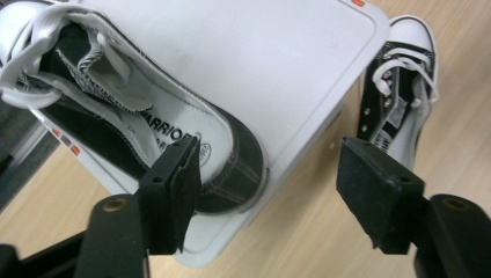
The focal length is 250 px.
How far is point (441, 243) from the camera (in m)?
0.06
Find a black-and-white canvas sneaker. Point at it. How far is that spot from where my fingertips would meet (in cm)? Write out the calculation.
Where the fingertips would meet: pixel (267, 155), depth ~ 11.4 cm
Black-and-white canvas sneaker: pixel (67, 64), depth ~ 16.0 cm
Ahead = object depth - fingertip depth = 16.0 - 11.4 = 4.6 cm
Right of the fingertips ~ -12.4 cm
Down from the fingertips ~ -5.6 cm
Total distance = sqrt(ahead**2 + right**2 + down**2) = sqrt(4.6**2 + (-12.4)**2 + (-5.6)**2) = 14.4 cm
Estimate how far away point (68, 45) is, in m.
0.16
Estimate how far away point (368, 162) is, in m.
0.08
